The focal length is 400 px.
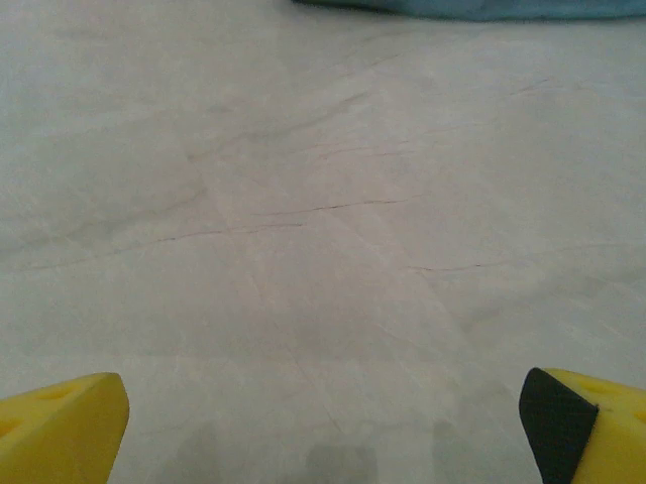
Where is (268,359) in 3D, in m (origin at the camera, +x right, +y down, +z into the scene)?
(-0.017, 0.039, 0.134)

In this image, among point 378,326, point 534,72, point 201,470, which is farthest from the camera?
point 534,72

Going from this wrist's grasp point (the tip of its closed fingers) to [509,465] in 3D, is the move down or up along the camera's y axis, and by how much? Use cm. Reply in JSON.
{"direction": "down", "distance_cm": 3.1}

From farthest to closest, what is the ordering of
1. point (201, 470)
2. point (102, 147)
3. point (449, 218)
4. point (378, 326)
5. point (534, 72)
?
point (534, 72) → point (102, 147) → point (449, 218) → point (378, 326) → point (201, 470)

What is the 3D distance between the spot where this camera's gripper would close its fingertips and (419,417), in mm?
48

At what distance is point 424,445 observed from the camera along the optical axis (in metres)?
0.120

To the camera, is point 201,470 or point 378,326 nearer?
point 201,470

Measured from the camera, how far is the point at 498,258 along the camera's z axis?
6.02 inches

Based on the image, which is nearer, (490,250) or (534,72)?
(490,250)

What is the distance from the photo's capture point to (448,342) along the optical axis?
136mm

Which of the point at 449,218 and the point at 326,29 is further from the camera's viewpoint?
the point at 326,29

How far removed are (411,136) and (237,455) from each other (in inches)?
5.91

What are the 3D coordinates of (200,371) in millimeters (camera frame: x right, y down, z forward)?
(-39, 43, 132)

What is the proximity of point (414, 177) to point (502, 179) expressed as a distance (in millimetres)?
39

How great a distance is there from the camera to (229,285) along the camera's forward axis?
14.8 centimetres

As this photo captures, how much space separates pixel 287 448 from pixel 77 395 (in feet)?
0.214

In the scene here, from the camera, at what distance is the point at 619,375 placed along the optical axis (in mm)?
129

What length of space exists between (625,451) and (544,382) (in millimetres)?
21

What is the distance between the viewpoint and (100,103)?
0.668 ft

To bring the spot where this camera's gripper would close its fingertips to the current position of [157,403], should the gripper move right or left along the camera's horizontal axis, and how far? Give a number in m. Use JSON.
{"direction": "left", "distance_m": 0.053}

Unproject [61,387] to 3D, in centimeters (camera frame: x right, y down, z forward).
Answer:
(-5.4, 3.1, 8.3)

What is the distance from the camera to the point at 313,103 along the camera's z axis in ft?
0.658

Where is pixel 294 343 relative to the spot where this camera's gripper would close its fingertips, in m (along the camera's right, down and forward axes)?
(-0.010, -0.001, 0.044)

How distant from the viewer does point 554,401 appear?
81mm

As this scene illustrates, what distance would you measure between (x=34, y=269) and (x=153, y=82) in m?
0.116

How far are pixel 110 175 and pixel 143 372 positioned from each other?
9.4 cm

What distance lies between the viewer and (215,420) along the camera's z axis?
0.407 feet
